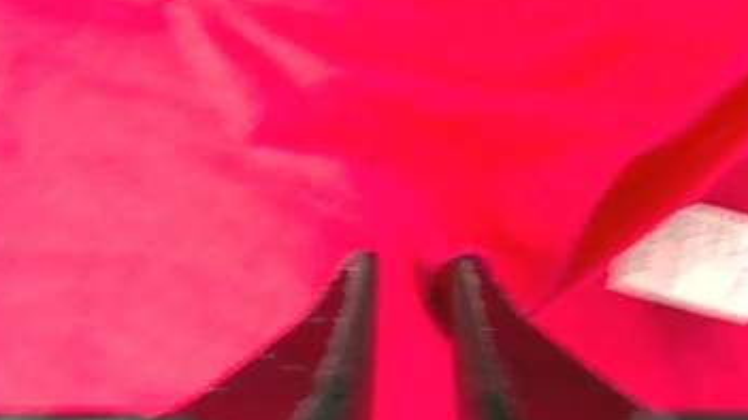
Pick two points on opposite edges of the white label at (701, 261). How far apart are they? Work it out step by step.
Actual span ≈ 2.6 cm
Edge pixels: (688, 310), (717, 207)
Span in the image = √((717 − 688)² + (310 − 207)²) = 107 px
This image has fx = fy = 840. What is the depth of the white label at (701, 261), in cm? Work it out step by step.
Distance = focal length × actual span / span in the image = 840 × 2.6 / 107 = 20.4 cm
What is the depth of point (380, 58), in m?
0.190
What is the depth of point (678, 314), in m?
0.208
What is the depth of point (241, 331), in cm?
20.1
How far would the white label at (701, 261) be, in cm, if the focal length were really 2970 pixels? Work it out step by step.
Distance = focal length × actual span / span in the image = 2970 × 2.6 / 107 = 72.2 cm
